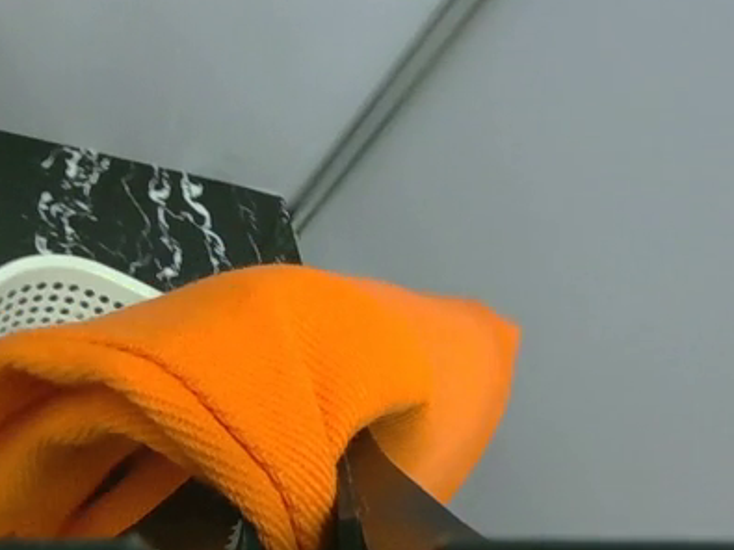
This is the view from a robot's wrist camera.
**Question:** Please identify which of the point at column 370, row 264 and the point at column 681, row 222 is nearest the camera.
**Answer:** Between the point at column 370, row 264 and the point at column 681, row 222, the one closer to the camera is the point at column 681, row 222.

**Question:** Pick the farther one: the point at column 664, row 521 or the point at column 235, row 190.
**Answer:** Between the point at column 235, row 190 and the point at column 664, row 521, the one that lies farther from the camera is the point at column 235, row 190.

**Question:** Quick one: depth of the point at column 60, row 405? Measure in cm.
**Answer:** From the lens, the point at column 60, row 405 is about 10.9 cm away.

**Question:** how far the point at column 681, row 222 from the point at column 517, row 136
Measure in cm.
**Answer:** The 3D distance between the point at column 681, row 222 and the point at column 517, row 136 comes to 17.1 cm.

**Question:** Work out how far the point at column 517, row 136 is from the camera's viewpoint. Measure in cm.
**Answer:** The camera is separated from the point at column 517, row 136 by 63.2 cm.

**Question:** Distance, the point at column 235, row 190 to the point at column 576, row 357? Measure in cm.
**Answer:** The actual distance between the point at column 235, row 190 and the point at column 576, row 357 is close to 43.4 cm.

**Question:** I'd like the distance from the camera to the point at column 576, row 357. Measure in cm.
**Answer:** The camera is separated from the point at column 576, row 357 by 54.8 cm.

